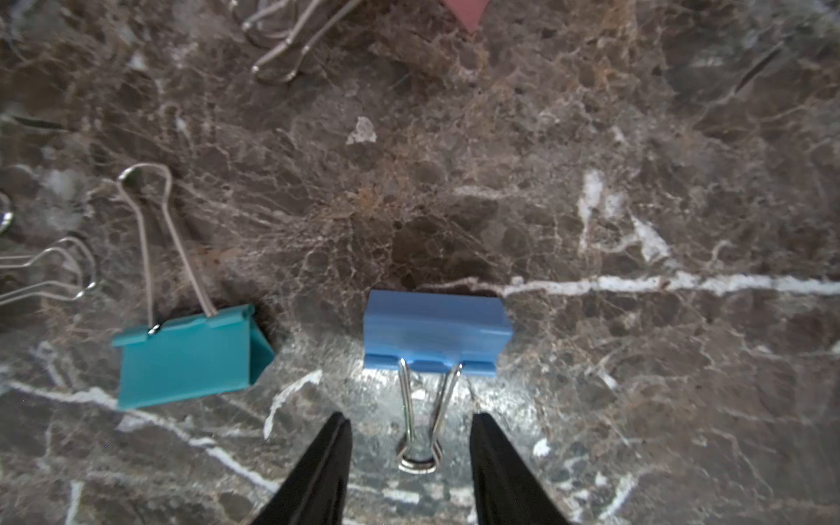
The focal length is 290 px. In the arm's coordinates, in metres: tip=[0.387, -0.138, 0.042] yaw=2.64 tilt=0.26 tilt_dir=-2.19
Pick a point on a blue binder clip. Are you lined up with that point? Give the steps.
Blue binder clip: at (430, 332)
Where the gripper would land: (408, 377)
Offset right in the image ≈ 0.007 m
Offset up in the image ≈ 0.025 m
Image right, in the arm's axes = (cos(yaw), sin(yaw)) = (cos(2.64), sin(2.64)) = (-0.877, 0.481)
Image up, in the arm's axes = (-sin(yaw), cos(yaw)) = (-0.481, -0.877)
Move = offset right · image right + offset up · image up = 0.007 · (-0.877, 0.481) + 0.025 · (-0.481, -0.877) = (-0.018, -0.019) m
Goal = tip + move = (0.387, -0.138) + (-0.018, -0.019) = (0.369, -0.157) m
Length of the move = √((-0.018)² + (-0.019)²) = 0.026 m
Lined up (within 0.02 m)? 0.026 ≥ 0.02, so no
